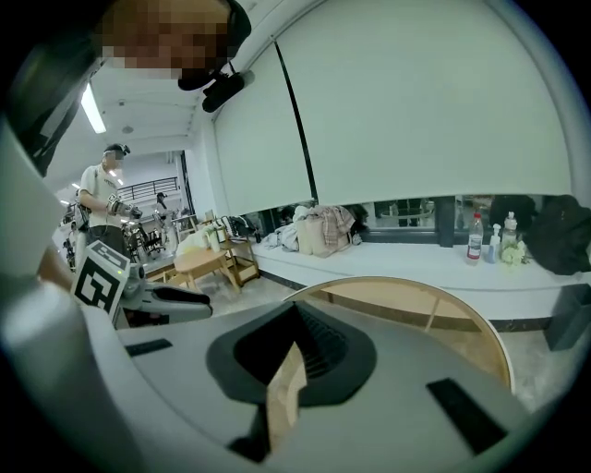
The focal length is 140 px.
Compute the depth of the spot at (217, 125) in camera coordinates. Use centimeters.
180.9 centimeters.

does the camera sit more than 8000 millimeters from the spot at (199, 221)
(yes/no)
No.

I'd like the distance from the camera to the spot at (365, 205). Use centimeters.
106.3 centimeters.

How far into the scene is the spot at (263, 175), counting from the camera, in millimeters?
1361 millimeters.

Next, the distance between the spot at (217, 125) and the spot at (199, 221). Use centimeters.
253.3 centimeters.

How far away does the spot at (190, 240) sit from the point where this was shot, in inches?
96.8 inches.

